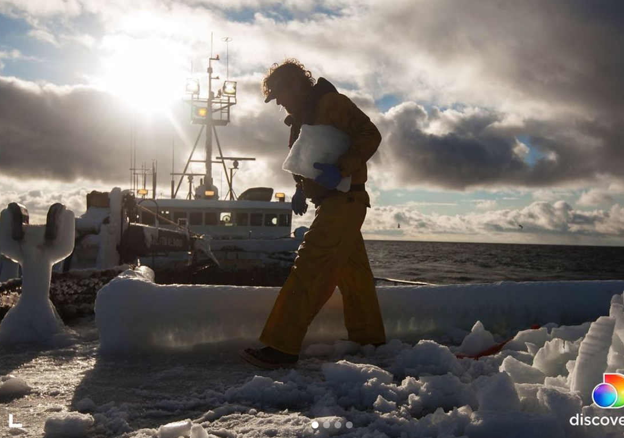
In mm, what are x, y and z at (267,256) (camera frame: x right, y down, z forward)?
(-1524, 1261, 16825)

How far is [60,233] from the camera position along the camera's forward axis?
127 inches

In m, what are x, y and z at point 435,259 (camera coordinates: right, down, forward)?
(13.89, 4.57, 55.91)

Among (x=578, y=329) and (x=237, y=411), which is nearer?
(x=237, y=411)

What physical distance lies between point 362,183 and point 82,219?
618 centimetres

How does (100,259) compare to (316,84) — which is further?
(100,259)

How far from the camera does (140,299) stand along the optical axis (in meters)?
2.81

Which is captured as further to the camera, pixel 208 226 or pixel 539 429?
pixel 208 226

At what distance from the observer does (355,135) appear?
2.81 metres

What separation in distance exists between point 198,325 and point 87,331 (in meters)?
1.18

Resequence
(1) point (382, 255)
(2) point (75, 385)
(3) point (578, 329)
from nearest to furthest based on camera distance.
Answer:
(2) point (75, 385) < (3) point (578, 329) < (1) point (382, 255)

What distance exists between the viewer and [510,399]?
4.92 ft

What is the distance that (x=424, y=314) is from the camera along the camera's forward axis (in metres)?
3.36

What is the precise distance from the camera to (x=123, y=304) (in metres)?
2.78

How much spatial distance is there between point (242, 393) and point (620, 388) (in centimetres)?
131

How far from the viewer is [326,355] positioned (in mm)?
2891

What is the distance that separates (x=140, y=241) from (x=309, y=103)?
490 cm

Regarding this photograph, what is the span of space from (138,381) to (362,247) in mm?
1503

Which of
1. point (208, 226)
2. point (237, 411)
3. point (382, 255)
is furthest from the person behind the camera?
point (382, 255)

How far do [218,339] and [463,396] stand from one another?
1.58 m

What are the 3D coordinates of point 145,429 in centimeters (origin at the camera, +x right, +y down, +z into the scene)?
(-52, 66, 156)

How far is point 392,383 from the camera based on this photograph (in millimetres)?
2146

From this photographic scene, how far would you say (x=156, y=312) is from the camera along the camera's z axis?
279 centimetres
